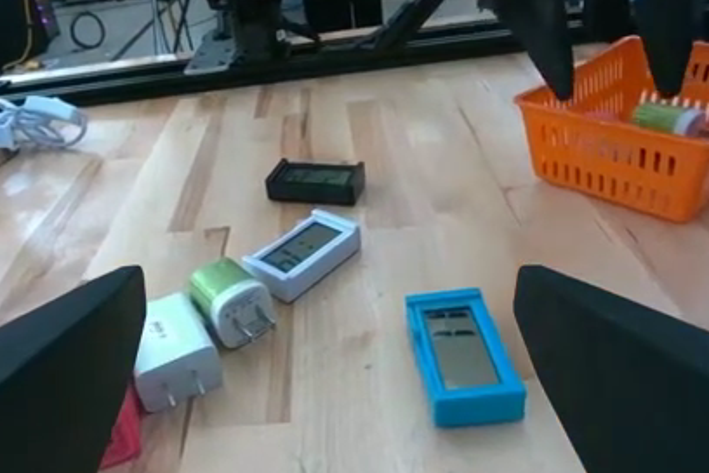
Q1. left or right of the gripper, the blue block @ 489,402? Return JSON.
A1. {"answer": "right"}

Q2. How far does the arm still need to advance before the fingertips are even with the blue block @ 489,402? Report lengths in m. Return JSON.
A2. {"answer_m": 0.07}

